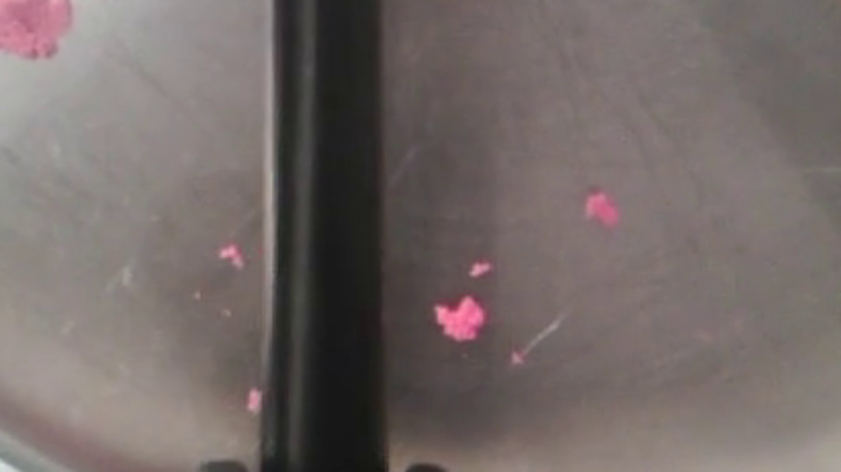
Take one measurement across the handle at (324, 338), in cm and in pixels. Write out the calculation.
Physical size ≈ 1.4 cm
Edges: (271, 338), (381, 338)
Size in pixels = 381 − 271 = 110 px
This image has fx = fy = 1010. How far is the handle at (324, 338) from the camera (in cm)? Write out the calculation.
Distance from the camera = focal length × physical size / size in pixels = 1010 × 1.4 / 110 = 12.9 cm
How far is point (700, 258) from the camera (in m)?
0.14
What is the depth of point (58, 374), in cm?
14.4
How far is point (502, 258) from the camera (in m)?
0.14
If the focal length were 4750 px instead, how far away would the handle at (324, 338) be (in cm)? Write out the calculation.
Distance from the camera = focal length × physical size / size in pixels = 4750 × 1.4 / 110 = 60.5 cm
